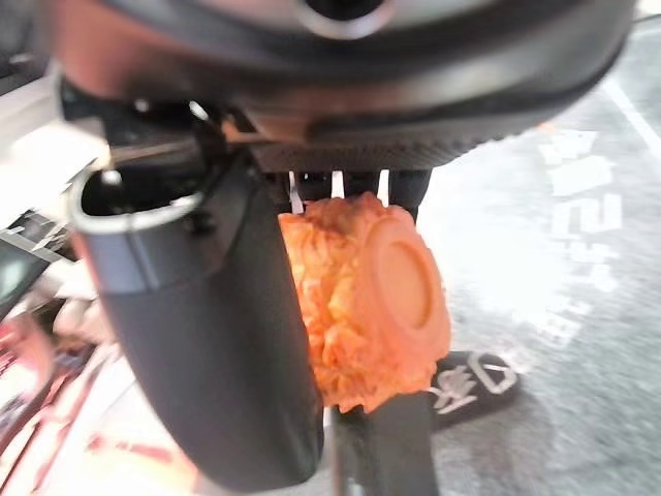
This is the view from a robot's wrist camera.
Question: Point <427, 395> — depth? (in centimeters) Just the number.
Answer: 13.6

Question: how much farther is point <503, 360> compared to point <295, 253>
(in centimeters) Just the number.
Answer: 3.2

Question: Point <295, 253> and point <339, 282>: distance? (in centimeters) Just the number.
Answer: 1.8

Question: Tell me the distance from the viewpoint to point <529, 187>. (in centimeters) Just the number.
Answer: 17.2

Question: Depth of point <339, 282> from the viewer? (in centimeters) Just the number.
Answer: 9.3

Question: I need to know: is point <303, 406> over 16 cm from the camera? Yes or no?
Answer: No

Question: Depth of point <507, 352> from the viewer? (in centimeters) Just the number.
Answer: 13.3

